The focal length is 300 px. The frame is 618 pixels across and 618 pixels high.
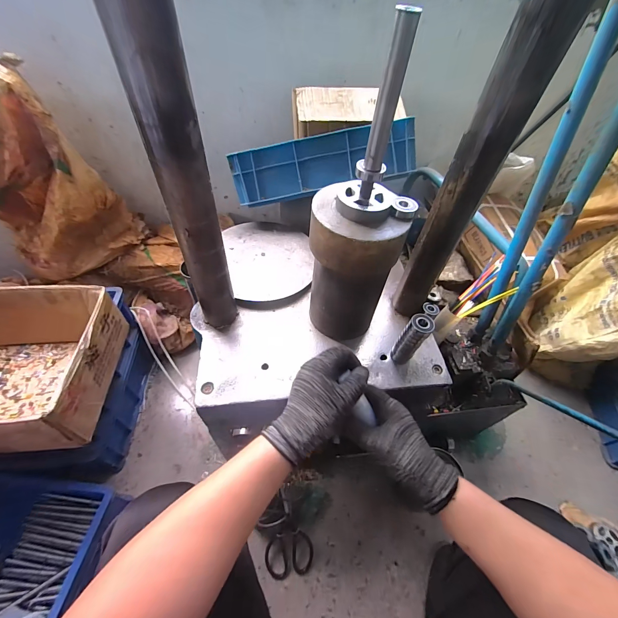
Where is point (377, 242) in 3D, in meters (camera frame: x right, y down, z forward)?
(0.091, -0.088, 0.387)

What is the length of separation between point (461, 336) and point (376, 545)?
1.845 feet

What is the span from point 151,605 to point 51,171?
95.0 centimetres

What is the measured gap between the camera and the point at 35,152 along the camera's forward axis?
735mm

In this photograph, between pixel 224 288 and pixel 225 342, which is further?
pixel 225 342

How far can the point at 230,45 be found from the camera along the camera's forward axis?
74.7cm

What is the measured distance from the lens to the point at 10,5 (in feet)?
2.11

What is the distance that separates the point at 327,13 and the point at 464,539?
3.472 ft

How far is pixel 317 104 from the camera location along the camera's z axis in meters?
0.66

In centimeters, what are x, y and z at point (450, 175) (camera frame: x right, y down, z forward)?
(20.6, -19.4, 42.0)

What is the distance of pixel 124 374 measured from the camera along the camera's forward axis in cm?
84.3

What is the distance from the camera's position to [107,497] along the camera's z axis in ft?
2.17

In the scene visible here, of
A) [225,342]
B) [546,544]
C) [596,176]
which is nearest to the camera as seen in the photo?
[546,544]

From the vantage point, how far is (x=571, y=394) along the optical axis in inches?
40.78

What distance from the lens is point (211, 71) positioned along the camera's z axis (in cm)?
78.5

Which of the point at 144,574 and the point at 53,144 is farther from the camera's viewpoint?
the point at 53,144

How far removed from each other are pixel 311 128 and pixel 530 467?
1122 mm

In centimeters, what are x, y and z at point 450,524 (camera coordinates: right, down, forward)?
(16.0, 24.1, 33.3)

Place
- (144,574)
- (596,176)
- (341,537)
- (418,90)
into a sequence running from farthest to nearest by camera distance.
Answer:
(418,90)
(341,537)
(596,176)
(144,574)

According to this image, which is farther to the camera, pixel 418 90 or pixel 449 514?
pixel 418 90

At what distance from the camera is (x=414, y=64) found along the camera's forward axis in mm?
808

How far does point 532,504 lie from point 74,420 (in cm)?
74.5

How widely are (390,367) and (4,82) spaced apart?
0.99 meters
